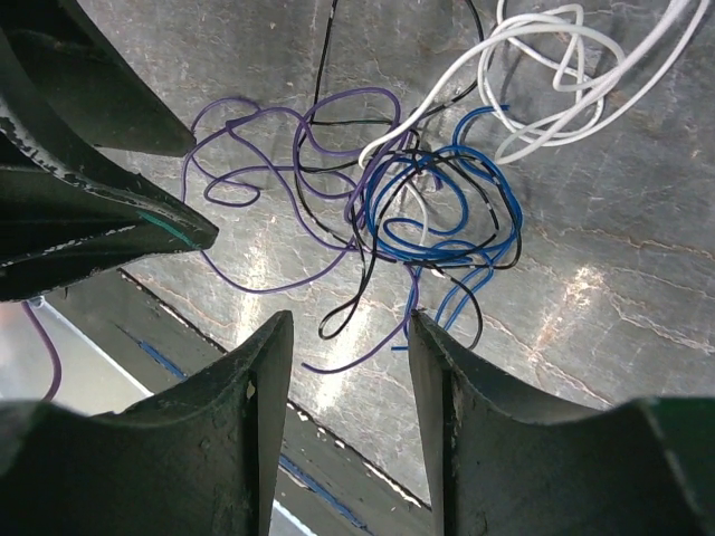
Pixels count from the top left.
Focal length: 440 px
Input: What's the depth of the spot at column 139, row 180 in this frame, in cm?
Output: ~14.2 cm.
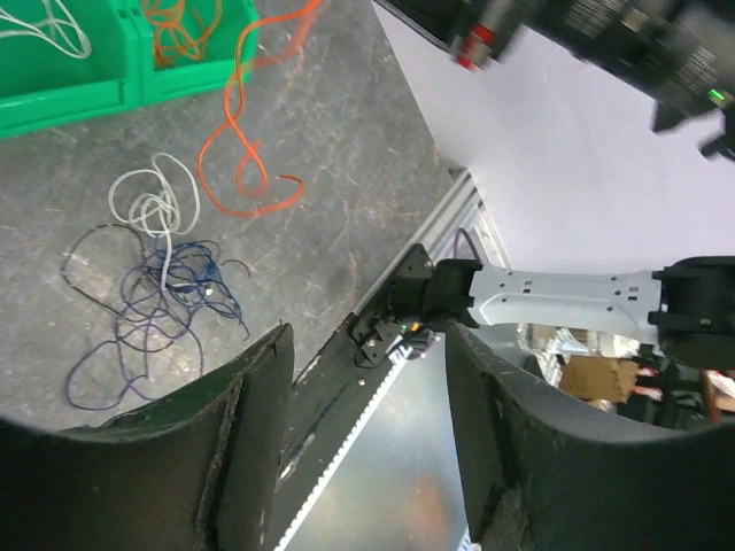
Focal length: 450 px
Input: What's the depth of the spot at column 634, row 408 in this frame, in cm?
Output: ~315.2 cm.
